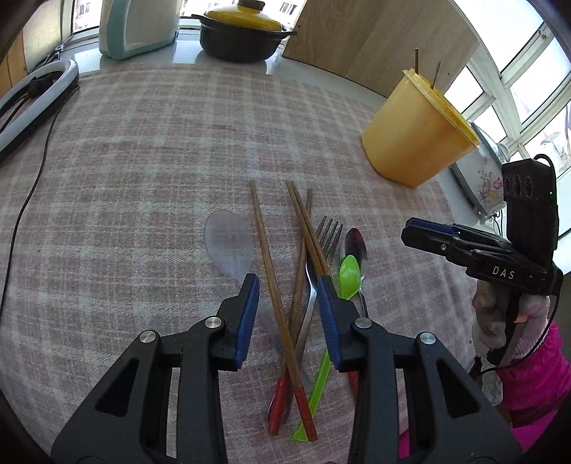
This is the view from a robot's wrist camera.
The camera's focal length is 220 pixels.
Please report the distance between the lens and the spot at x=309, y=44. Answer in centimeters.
36.4
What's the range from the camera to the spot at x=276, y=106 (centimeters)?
27.0
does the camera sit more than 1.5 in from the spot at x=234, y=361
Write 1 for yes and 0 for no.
1
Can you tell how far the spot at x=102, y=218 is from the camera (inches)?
5.2
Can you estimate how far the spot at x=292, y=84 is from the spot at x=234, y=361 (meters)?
0.386
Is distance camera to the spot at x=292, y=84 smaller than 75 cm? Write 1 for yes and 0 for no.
1
